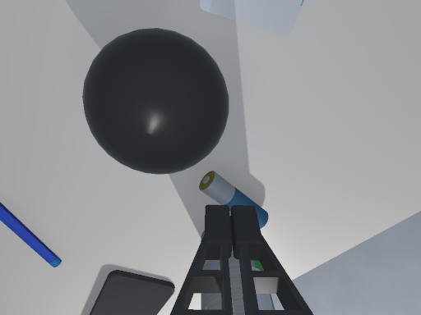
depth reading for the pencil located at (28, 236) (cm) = 20
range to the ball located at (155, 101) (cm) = 8
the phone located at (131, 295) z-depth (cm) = 26
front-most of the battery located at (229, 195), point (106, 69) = point (106, 69)
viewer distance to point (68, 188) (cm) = 19
